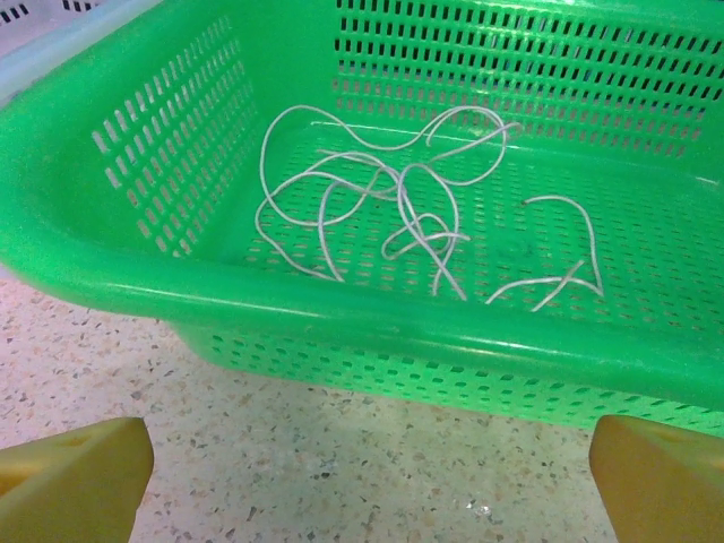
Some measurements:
1. how much do i slide the jaws over and up or down so they're lined up on the green basket @ [129, 152]
(A) left: 9 centimetres; down: 4 centimetres (B) right: 9 centimetres; down: 4 centimetres (C) left: 9 centimetres; up: 4 centimetres (D) right: 9 centimetres; up: 4 centimetres
C
2. What forward distance along the gripper's pointing direction separates the fingertips from the green basket @ [129, 152]?
(A) 15 centimetres (B) 10 centimetres
B
